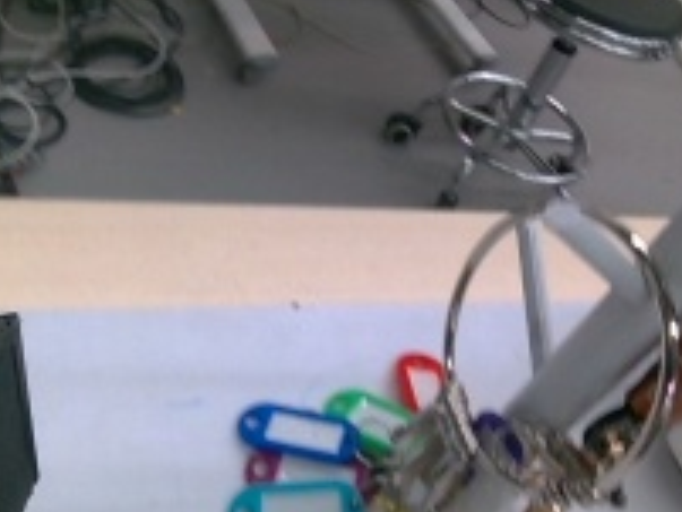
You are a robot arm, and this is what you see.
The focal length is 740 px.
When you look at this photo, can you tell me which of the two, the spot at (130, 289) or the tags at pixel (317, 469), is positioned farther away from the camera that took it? The spot at (130, 289) lies farther out.
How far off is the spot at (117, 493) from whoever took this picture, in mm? The depth is 250 millimetres.
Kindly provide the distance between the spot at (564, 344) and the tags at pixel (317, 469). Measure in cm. It comes to 11.1 centimetres.
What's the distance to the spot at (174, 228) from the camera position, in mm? Around 366 millimetres.
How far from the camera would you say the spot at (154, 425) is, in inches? Roughly 10.7 inches.
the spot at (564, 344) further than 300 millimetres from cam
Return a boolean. False
